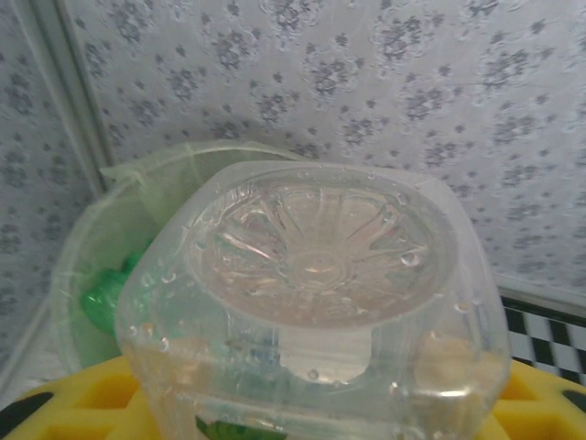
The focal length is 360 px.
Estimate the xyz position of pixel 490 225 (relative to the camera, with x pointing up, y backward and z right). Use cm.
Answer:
(-0.9, -58.7, 31.7)

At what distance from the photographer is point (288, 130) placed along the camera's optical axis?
48.8 cm

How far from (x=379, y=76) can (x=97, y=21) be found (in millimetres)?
324

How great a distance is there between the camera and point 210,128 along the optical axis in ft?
1.661

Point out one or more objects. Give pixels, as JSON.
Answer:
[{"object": "clear bottle", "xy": [317, 302]}]

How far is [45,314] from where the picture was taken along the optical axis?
49.6 centimetres

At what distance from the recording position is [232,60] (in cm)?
41.4

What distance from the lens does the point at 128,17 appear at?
0.391m

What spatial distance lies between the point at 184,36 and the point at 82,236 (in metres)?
0.260

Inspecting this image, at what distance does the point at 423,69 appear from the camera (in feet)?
1.275

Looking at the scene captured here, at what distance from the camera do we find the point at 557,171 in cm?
47.5

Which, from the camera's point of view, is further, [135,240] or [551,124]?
[551,124]

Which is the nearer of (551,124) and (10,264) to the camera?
(551,124)

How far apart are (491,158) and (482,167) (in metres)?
0.019

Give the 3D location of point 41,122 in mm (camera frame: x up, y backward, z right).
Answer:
(121, -439, -316)

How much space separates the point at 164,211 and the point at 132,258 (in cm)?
5.3

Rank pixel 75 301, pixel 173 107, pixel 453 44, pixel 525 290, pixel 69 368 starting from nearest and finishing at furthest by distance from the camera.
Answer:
pixel 69 368 → pixel 75 301 → pixel 453 44 → pixel 173 107 → pixel 525 290

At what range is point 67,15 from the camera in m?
0.397
